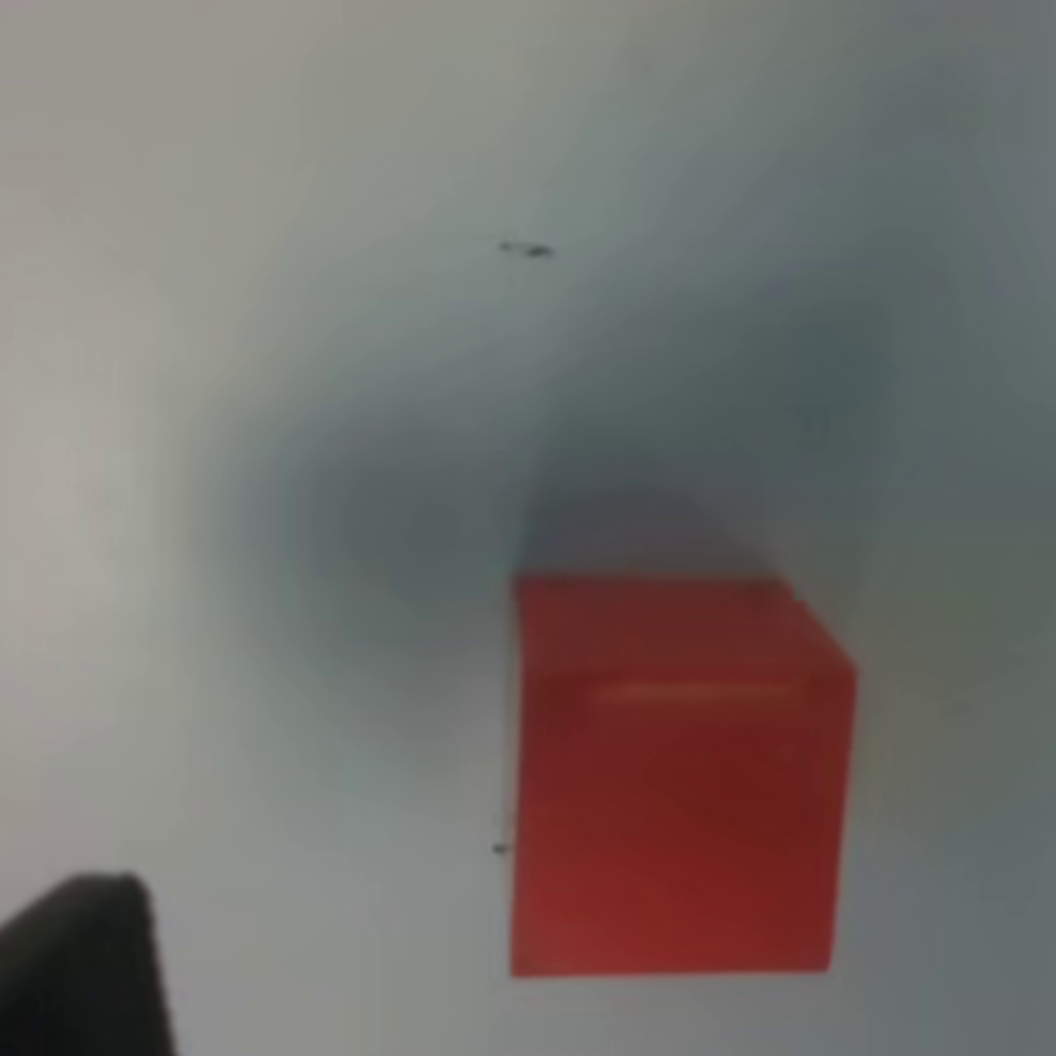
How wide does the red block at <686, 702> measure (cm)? Close to 4.1 cm.
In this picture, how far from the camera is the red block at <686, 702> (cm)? I'd estimate 17.1 cm.
